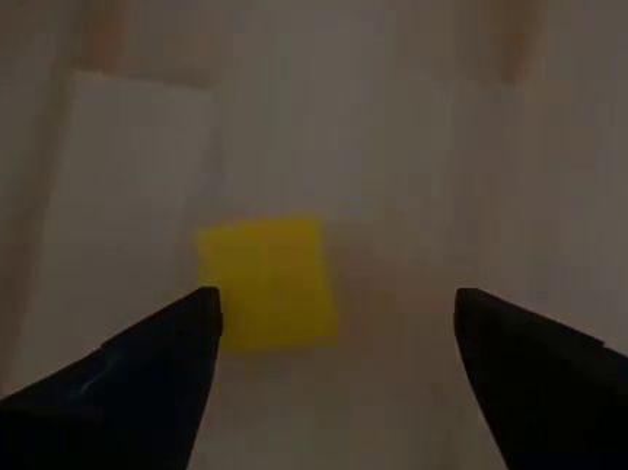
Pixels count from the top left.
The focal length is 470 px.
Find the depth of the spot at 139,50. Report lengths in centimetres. 14.2
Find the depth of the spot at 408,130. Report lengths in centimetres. 14.5
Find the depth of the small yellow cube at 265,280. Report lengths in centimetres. 11.1
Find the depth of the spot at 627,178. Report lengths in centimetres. 14.7
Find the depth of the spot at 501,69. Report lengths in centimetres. 14.7
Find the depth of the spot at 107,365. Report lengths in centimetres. 6.7
